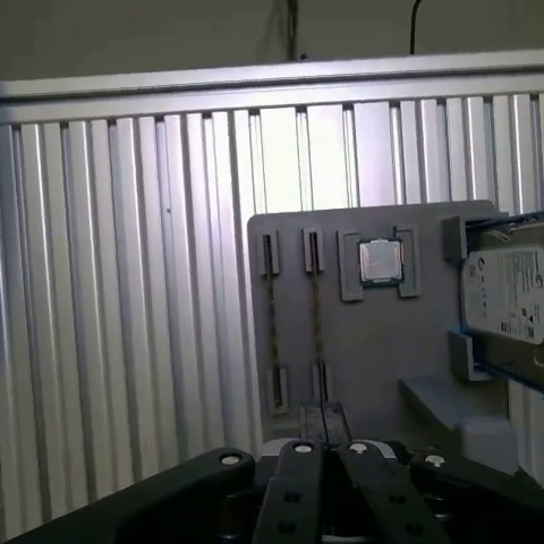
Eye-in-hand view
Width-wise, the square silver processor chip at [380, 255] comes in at 34 mm.
